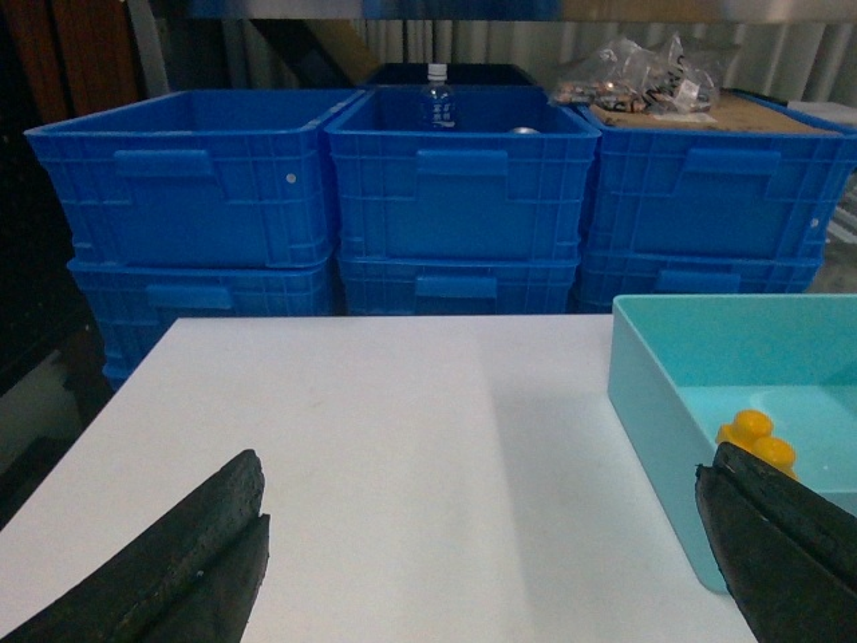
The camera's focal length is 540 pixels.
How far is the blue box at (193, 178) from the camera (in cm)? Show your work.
Physical size ≈ 30.9 cm
Endpoints: (51, 178), (334, 178)
Size in the image = 334 - 51 = 283 px
Depth = focal length · physical size / size in the image = 540 · 30.9 / 283 = 59.0 cm
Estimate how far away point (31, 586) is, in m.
0.347
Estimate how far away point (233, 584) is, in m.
0.085
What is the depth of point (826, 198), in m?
0.656
